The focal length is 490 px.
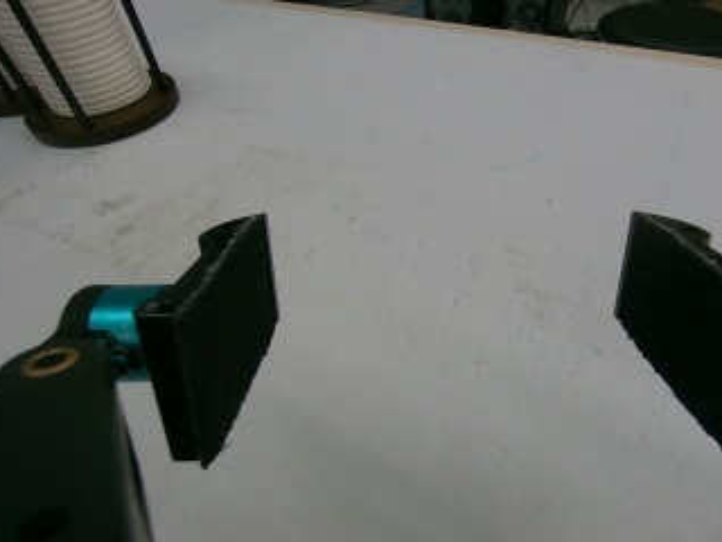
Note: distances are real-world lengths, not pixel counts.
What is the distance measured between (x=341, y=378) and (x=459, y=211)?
0.387 ft

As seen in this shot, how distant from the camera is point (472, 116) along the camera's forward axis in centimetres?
33.7

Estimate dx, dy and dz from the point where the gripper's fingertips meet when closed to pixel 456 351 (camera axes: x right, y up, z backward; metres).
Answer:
(0.020, -0.027, -0.090)

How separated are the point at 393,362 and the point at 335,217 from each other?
0.102 m

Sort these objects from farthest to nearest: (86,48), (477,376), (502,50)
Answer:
(502,50) → (86,48) → (477,376)

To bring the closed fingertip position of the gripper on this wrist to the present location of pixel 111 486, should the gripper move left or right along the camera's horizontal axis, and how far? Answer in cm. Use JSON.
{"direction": "left", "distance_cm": 4.4}

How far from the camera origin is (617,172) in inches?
10.76

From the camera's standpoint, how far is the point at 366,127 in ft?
1.123

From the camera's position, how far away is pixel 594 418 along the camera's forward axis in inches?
6.78

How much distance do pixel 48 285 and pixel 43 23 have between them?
0.181 metres

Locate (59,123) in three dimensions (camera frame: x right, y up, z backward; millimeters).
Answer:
(-214, 106, -370)

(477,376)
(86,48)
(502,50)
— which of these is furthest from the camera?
(502,50)

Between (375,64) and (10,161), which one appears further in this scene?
(375,64)

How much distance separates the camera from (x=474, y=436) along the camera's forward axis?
174 mm

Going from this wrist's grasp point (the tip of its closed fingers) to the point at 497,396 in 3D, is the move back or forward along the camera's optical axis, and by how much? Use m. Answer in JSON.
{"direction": "forward", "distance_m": 0.073}

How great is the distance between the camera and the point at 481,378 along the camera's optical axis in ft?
0.625

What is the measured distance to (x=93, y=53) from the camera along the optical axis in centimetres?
35.0

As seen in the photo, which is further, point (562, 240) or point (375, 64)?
point (375, 64)

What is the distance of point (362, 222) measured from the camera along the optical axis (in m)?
0.268

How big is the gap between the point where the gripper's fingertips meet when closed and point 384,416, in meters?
0.089

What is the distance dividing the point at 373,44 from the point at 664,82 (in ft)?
0.821

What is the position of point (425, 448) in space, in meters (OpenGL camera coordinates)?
(0.023, -0.063, -0.174)

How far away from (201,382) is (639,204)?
0.829ft

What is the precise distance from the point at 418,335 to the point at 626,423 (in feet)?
0.284

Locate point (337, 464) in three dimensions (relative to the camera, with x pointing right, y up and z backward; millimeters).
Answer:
(-8, -68, -174)

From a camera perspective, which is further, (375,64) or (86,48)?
(375,64)

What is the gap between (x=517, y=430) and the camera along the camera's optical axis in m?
0.173
